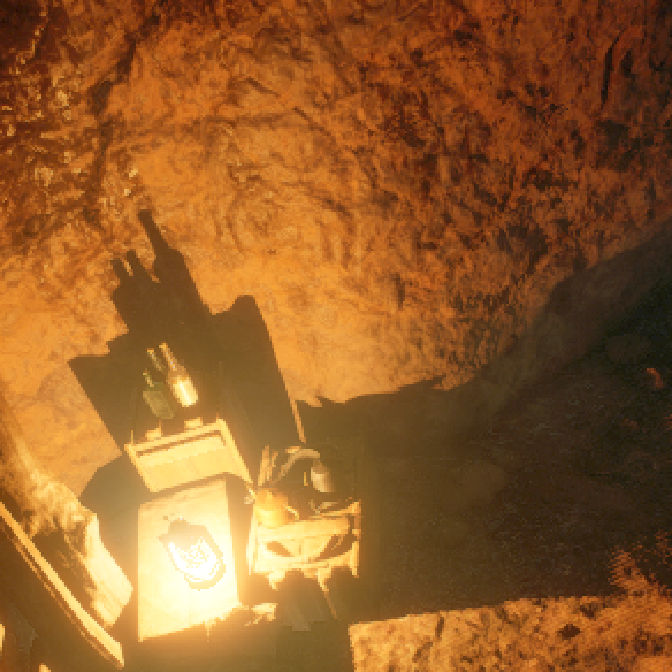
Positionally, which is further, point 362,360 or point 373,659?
point 362,360

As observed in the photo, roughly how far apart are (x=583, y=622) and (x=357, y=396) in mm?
1966

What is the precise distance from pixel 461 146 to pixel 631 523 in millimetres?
2298

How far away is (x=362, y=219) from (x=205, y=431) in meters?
1.53

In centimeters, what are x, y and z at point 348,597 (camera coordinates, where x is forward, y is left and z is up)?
(405, -7, -148)

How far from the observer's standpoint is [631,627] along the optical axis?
3.71 metres

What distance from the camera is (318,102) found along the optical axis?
4173 mm

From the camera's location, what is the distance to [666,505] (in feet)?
14.8

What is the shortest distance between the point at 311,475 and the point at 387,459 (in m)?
0.92

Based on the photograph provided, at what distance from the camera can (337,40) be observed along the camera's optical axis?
4065 millimetres

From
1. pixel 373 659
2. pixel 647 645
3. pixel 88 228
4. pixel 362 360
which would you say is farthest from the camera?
pixel 362 360

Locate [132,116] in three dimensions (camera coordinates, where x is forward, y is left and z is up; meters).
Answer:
(4.28, 1.16, 1.20)

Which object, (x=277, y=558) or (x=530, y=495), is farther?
(x=530, y=495)

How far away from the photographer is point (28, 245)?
441 cm

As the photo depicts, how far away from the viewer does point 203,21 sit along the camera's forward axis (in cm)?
393

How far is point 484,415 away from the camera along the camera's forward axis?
204 inches

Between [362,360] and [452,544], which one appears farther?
[362,360]

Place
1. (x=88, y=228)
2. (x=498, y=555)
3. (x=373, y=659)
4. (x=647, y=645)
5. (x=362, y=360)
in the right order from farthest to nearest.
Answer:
(x=362, y=360) > (x=88, y=228) > (x=498, y=555) > (x=373, y=659) > (x=647, y=645)

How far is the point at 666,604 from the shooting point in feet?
12.4

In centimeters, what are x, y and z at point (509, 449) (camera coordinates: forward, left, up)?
(497, -108, -77)

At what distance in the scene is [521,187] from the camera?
4927 millimetres

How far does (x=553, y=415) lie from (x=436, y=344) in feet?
3.22

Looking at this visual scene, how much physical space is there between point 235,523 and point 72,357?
166 centimetres
